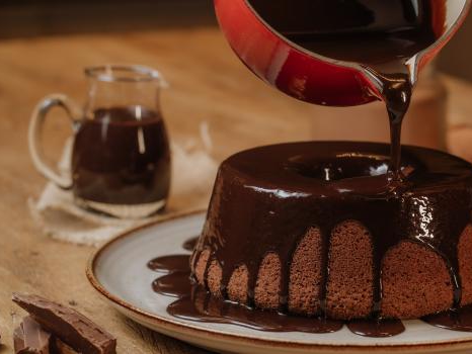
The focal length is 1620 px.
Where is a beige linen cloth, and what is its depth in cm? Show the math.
Location: (105, 228)
Edges: (38, 224), (217, 167)
Apparent span = √((217 − 38)² + (224 − 167)²) = 188 px
True span ≈ 15.5 cm
Depth = focal length × true span / apparent span = 1620 × 15.5 / 188 = 133.6 cm
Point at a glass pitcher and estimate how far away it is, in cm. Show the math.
Location: (113, 144)
Edges: (105, 65), (120, 216)
Apparent span = √((120 − 105)² + (216 − 65)²) = 152 px
True span ≈ 12.4 cm
Depth = focal length × true span / apparent span = 1620 × 12.4 / 152 = 132.2 cm
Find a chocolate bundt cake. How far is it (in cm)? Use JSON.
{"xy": [346, 233], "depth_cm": 107.3}
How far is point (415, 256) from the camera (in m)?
1.084
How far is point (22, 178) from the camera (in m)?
1.443
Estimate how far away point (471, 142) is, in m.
1.525
